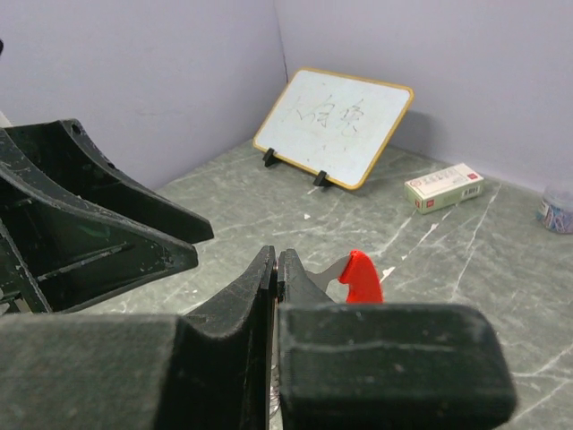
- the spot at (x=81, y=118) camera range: 0.626 meters.
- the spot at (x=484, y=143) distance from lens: 0.627 meters.
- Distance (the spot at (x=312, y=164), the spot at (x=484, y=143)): 0.314 meters.
